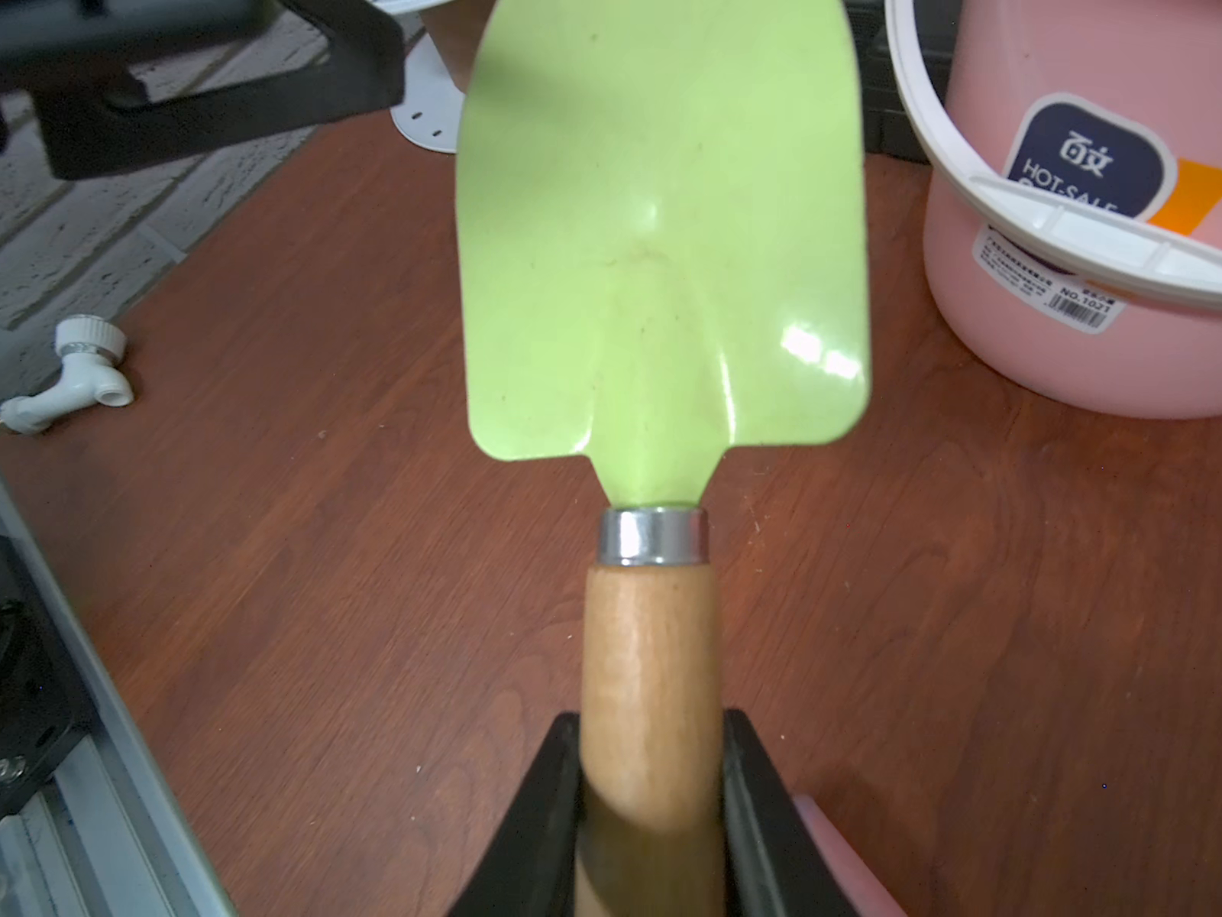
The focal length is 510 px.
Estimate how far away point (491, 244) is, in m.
0.10
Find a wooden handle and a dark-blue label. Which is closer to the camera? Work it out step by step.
Wooden handle: pixel (651, 835), depth ≈ 6.3 cm
Dark-blue label: pixel (1084, 157), depth ≈ 14.4 cm
Comparison: 6.3 < 14.4
Closer to the camera: wooden handle
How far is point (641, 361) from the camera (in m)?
0.09
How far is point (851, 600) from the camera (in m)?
0.22
